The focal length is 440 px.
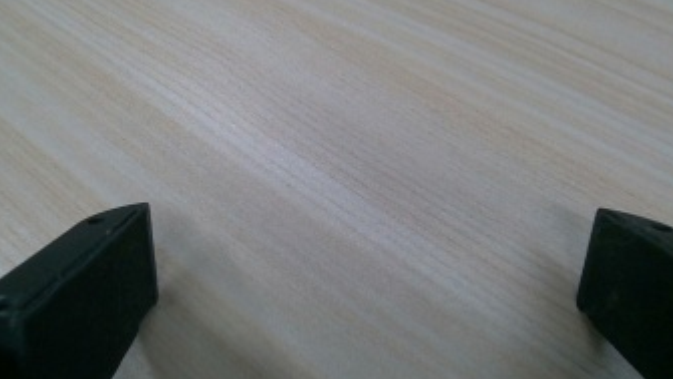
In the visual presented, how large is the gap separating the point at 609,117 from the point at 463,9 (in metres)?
0.054

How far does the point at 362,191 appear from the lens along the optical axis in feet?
0.358

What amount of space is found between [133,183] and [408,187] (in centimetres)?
6.9

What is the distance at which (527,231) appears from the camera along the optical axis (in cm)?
10.6

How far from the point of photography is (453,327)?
0.313ft

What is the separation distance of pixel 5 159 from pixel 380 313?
10.3 cm

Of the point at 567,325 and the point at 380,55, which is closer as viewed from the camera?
the point at 567,325

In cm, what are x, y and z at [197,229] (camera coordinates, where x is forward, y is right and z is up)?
(10.3, -3.3, -1.0)

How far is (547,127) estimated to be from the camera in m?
0.120

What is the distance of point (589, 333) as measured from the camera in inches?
3.77

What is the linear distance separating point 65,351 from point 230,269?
4.6 cm

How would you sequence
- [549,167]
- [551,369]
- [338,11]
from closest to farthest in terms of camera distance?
[551,369] < [549,167] < [338,11]

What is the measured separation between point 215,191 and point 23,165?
0.168 ft

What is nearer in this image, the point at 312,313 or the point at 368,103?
the point at 312,313

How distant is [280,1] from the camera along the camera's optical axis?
0.454 ft

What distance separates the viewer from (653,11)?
14.1cm

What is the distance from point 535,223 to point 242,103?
8.2cm

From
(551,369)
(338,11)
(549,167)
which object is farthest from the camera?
(338,11)

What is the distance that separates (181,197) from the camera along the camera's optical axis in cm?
10.7

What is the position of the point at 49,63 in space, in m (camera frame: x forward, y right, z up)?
(0.124, -0.084, 0.037)

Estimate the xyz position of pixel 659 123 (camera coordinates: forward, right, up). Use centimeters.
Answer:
(12.1, 8.8, 1.8)

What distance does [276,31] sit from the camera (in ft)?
0.435

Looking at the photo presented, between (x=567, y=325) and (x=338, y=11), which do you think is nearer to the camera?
(x=567, y=325)
